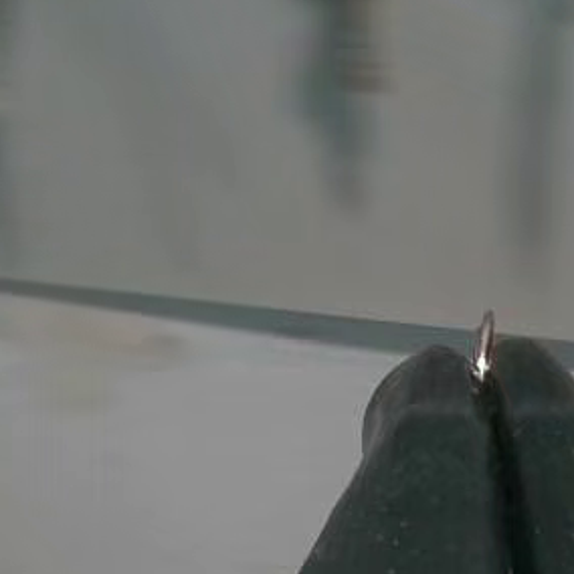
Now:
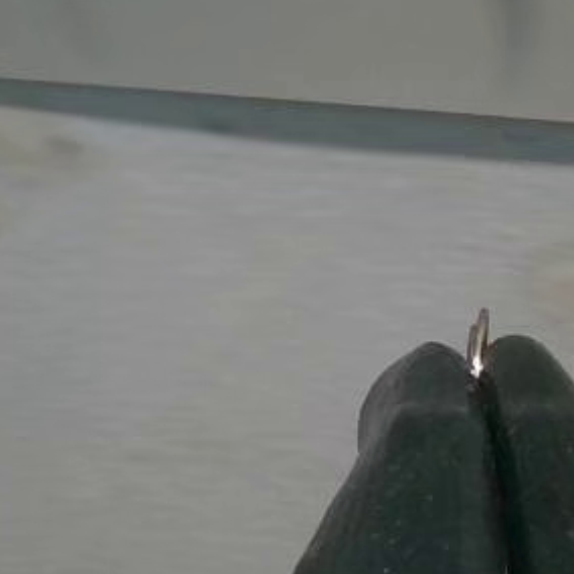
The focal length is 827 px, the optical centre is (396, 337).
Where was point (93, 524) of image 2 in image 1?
out of view
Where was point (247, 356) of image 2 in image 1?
hidden
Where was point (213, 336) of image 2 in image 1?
hidden
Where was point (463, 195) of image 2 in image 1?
out of view
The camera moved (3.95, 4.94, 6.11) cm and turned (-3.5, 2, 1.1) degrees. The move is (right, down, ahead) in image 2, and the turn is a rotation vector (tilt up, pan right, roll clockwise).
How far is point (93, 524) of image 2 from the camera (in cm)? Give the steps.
Same point in image 1: out of view, so can't triangulate
Depth by eye ≈ 30.3 cm
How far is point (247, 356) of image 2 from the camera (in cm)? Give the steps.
Same point in image 1: hidden, so can't triangulate
Depth by eye ≈ 24.9 cm
